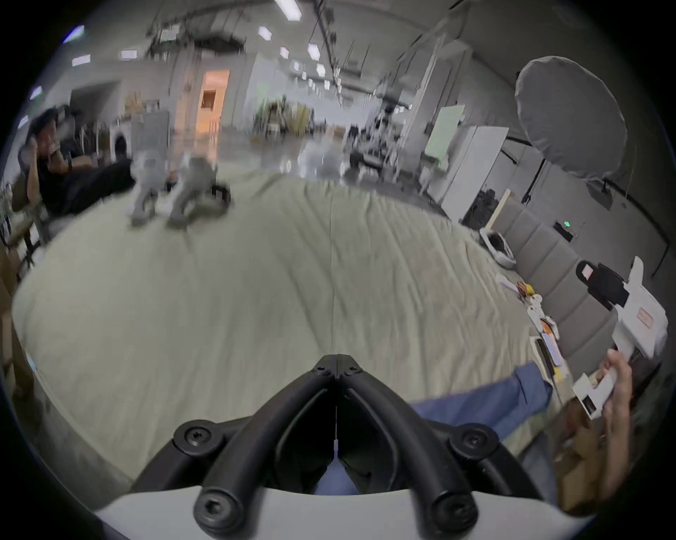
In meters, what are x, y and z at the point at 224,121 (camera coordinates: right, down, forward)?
(-3.602, -4.749, 4.504)

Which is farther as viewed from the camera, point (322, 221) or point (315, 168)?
point (315, 168)

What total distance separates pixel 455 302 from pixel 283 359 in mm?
430

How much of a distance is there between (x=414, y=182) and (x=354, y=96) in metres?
3.621

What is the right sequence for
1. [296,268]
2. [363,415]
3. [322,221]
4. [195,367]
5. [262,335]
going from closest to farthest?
[363,415]
[195,367]
[262,335]
[296,268]
[322,221]

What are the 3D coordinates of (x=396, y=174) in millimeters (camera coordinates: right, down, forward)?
(1267, -2086, 3864)

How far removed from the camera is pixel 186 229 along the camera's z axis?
37.5 cm

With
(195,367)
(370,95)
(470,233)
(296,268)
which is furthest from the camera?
(370,95)

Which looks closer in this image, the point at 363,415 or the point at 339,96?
the point at 363,415

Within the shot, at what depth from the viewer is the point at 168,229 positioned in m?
0.359

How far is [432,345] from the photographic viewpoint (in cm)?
32.7

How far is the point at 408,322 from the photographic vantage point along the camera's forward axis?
356 millimetres

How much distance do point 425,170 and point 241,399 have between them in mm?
5132

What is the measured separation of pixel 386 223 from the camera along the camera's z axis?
68.8 cm

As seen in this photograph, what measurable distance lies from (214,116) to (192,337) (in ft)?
24.264

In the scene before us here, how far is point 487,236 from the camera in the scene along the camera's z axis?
3.072 feet

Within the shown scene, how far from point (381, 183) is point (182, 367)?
3827 millimetres

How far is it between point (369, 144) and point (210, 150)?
327.0cm

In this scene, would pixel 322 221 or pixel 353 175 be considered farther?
pixel 353 175

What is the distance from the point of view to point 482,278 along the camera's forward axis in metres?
0.613

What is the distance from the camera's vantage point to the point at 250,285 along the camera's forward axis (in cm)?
31.7

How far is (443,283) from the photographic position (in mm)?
497

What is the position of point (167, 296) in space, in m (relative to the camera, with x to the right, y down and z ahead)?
(-0.275, 0.041, 0.244)
